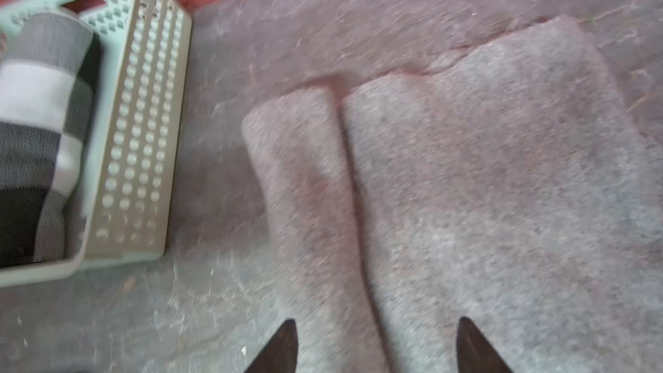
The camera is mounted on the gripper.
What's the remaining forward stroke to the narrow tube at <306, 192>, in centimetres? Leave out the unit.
13.6

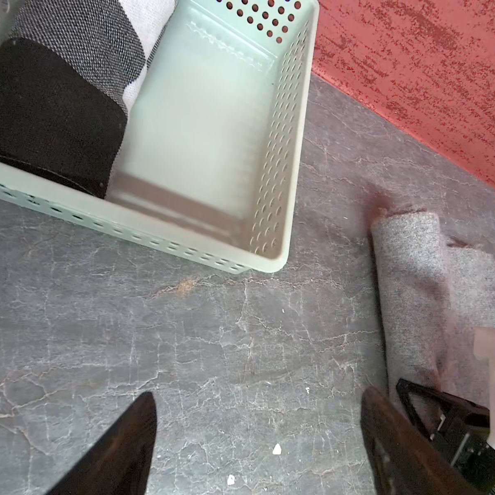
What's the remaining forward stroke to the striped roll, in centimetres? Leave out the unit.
15.6

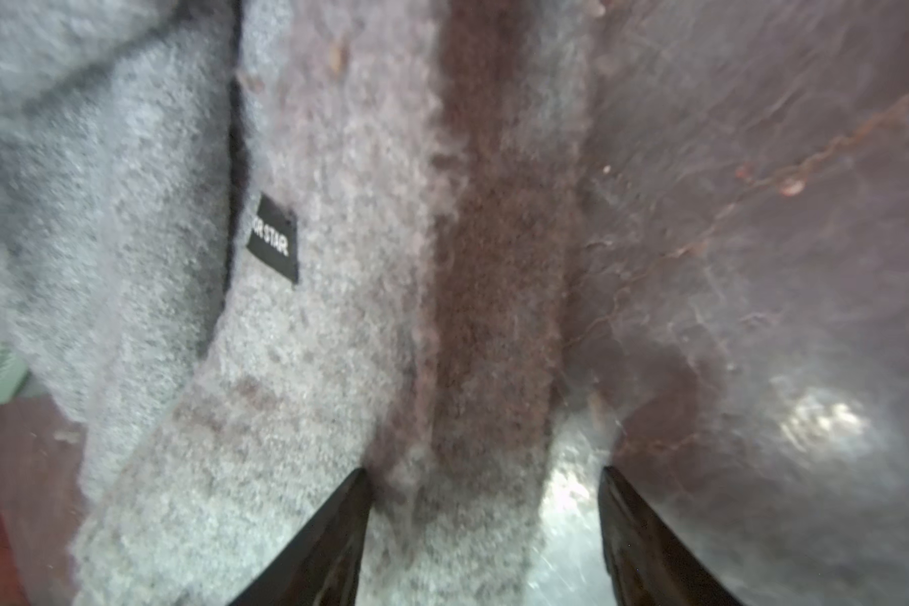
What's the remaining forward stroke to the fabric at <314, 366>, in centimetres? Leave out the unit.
1.2

